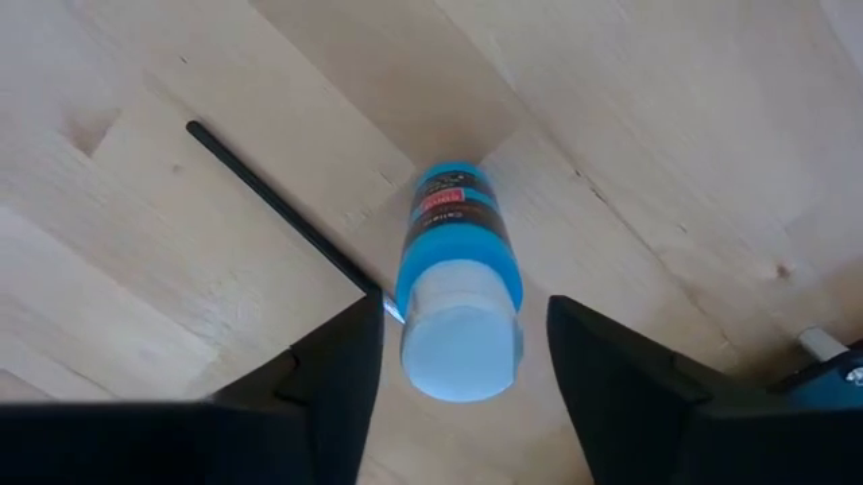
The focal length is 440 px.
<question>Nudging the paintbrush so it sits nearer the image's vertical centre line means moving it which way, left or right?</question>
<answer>right</answer>
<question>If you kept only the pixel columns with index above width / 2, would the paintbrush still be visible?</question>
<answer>no</answer>
